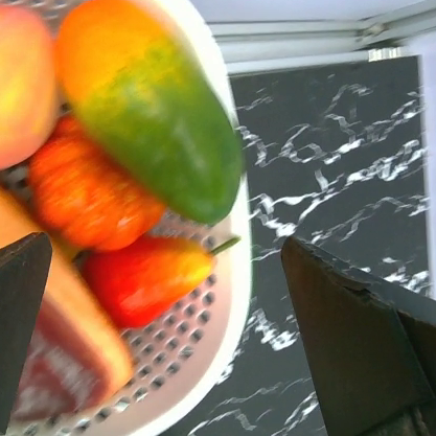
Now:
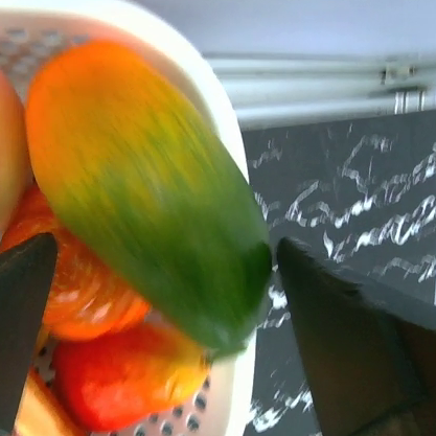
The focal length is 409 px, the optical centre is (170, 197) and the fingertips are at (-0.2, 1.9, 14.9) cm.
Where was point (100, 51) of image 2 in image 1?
[109, 1]
